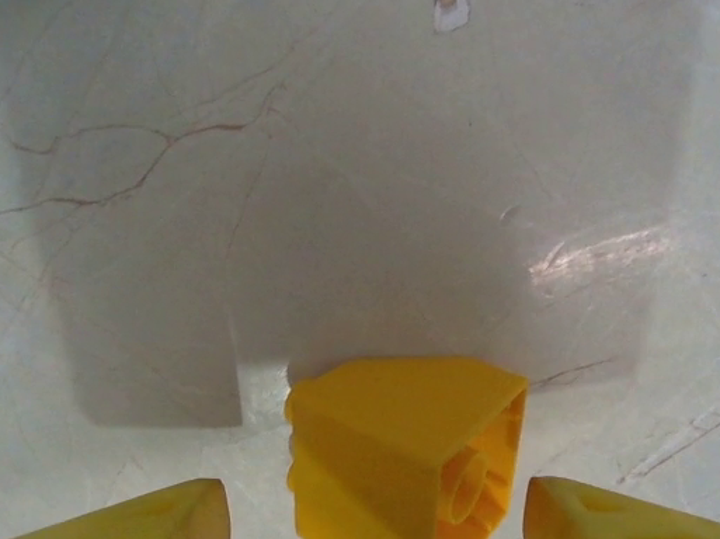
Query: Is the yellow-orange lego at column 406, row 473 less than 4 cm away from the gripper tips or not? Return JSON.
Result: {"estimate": true}
